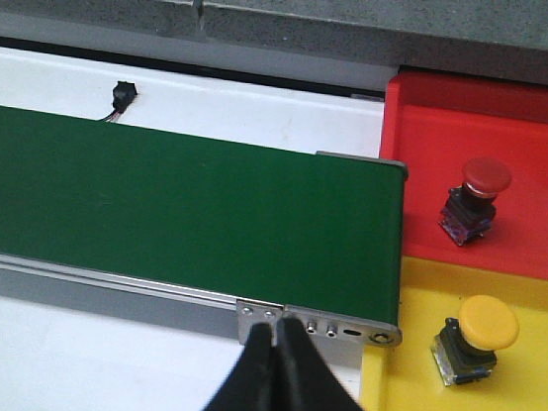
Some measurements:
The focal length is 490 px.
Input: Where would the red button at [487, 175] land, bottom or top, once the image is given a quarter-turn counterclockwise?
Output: Top.
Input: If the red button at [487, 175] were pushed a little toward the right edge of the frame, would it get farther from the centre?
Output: Yes.
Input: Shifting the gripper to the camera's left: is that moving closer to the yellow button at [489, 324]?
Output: No.
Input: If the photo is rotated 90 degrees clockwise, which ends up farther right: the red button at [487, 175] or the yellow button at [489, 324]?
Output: The red button.
